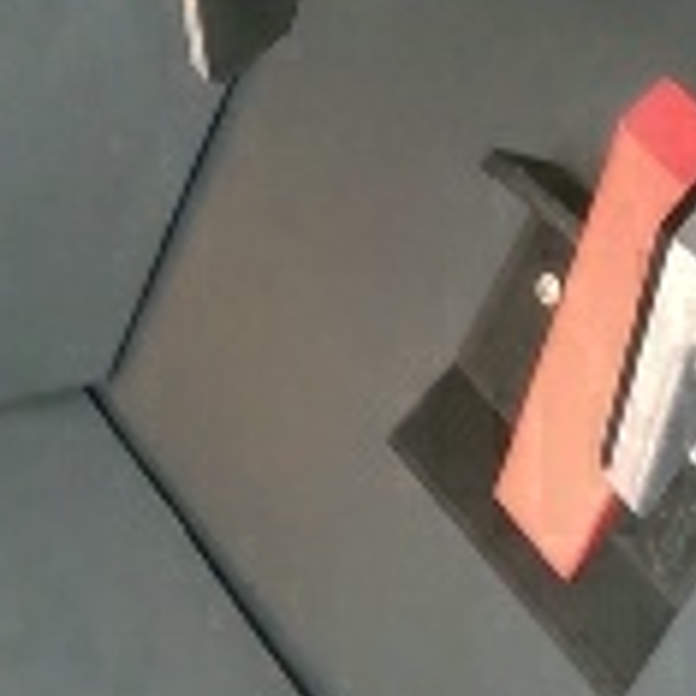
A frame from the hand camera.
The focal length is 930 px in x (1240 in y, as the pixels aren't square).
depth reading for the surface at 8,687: 454 millimetres
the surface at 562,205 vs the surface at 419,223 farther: The surface at 419,223
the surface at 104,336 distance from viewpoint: 498 millimetres
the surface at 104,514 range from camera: 489 millimetres
